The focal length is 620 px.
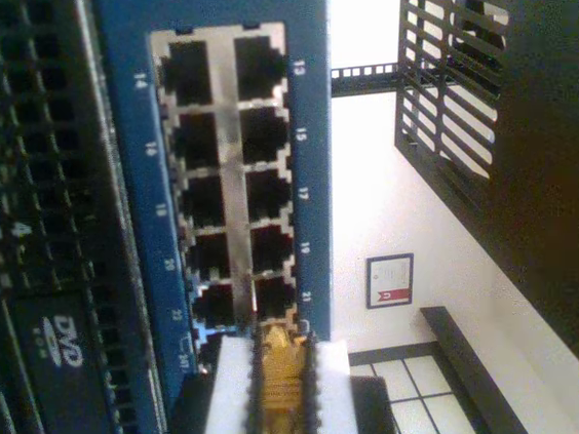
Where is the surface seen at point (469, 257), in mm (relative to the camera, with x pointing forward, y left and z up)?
(4618, -1326, -295)

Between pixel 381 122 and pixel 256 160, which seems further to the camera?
pixel 381 122

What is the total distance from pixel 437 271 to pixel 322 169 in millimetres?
4646

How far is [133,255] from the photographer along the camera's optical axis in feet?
0.429

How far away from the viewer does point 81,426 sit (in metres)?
0.141

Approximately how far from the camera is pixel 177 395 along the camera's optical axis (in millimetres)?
154

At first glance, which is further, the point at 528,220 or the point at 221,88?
the point at 528,220

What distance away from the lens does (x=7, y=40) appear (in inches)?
4.04

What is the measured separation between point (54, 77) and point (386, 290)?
183.62 inches

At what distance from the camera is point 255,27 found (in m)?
0.118

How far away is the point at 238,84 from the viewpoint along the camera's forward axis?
12.3 centimetres

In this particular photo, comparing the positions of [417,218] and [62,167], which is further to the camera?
[417,218]

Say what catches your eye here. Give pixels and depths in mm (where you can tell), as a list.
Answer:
- thin yellow-orange network cable (280, 382)
- blue metal network switch (129, 124): 121 mm

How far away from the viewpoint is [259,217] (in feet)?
0.451

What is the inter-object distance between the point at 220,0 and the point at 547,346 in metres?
4.286

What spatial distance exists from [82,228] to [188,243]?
0.025 m

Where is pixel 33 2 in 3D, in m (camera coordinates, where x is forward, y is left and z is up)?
(0.101, 0.041, 0.035)

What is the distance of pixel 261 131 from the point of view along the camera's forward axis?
0.129 m
